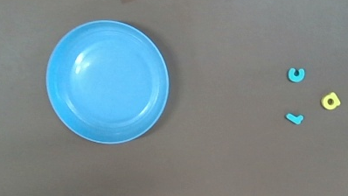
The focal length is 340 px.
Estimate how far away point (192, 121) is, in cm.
57.2
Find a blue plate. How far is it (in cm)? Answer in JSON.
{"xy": [108, 81], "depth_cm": 56.1}
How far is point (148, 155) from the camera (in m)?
0.587
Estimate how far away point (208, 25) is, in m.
0.540
